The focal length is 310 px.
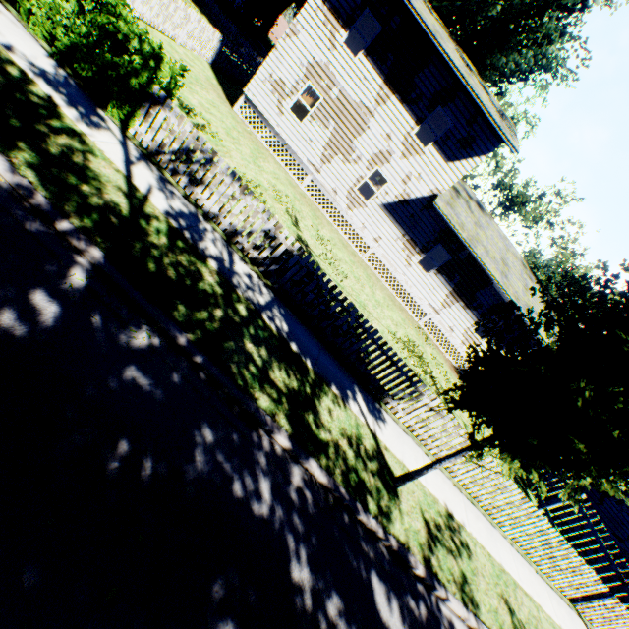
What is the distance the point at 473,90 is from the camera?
1254cm

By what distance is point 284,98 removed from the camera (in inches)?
600

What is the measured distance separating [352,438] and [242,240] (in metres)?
5.19

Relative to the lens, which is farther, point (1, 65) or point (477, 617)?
point (477, 617)

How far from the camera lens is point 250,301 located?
22.0ft

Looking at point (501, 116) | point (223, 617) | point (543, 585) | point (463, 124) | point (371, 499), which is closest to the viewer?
point (223, 617)

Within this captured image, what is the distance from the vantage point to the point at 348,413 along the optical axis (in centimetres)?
692

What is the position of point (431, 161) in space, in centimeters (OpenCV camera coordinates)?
(557, -725, 1492)

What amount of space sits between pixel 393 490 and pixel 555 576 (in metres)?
8.06

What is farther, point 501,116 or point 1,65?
point 501,116

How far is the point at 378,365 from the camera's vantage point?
8188 millimetres

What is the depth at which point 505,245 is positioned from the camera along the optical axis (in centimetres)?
1897

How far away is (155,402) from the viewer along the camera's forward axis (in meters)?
3.97

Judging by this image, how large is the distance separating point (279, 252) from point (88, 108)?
4.85m

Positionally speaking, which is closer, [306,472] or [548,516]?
[306,472]

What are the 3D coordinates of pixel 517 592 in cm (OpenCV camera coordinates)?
(501, 685, 776)

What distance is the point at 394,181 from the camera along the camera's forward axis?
1559 centimetres

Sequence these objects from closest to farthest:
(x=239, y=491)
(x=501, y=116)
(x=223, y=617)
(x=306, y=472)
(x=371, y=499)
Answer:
(x=223, y=617) → (x=239, y=491) → (x=306, y=472) → (x=371, y=499) → (x=501, y=116)

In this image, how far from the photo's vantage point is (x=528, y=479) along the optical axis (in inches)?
582

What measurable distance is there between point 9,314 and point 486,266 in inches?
648

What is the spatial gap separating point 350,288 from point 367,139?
7829mm

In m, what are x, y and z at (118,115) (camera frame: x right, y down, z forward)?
(-4.30, -4.37, 6.90)

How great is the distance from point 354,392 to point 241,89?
2240cm
